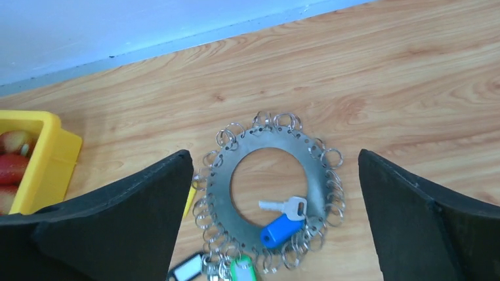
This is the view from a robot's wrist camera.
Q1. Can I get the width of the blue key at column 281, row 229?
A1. Probably around 2 cm.

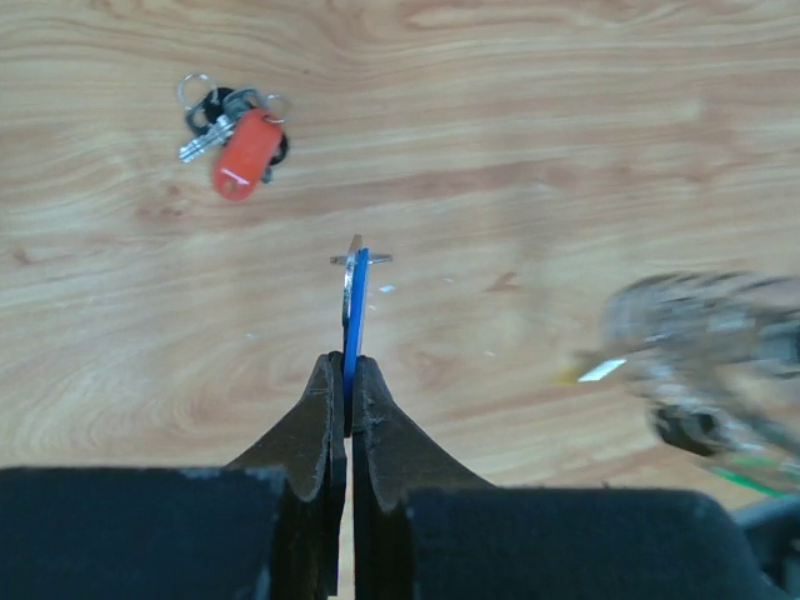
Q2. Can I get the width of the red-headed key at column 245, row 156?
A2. Probably around 2 cm.

